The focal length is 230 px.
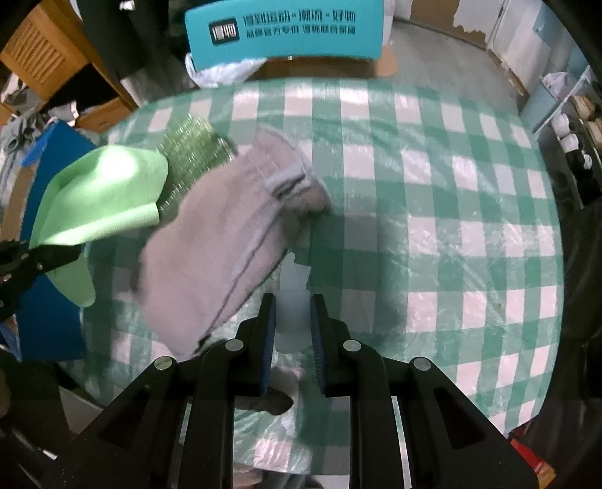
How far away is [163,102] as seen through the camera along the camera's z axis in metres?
0.24

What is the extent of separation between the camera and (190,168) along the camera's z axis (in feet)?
0.57

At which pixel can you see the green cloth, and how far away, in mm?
(102,192), 112 mm

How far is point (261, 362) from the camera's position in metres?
0.07

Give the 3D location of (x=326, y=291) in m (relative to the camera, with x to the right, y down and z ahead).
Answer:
(0.029, 0.040, 0.189)

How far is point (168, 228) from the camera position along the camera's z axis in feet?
0.56

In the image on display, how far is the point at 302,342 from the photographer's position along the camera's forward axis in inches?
4.95

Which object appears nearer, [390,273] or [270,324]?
[270,324]

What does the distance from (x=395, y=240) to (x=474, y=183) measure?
0.383ft

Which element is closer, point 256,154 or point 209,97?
point 256,154

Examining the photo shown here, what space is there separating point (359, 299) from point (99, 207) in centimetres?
20.9

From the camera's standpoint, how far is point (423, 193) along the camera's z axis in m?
0.19

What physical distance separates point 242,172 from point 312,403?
0.19 meters

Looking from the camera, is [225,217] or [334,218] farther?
[334,218]

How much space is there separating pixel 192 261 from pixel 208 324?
0.05 meters

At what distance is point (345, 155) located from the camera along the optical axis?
20.8 cm

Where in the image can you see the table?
(452, 188)

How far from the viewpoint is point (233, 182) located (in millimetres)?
162

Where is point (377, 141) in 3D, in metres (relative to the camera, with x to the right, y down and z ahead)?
(0.085, -0.101, 0.204)
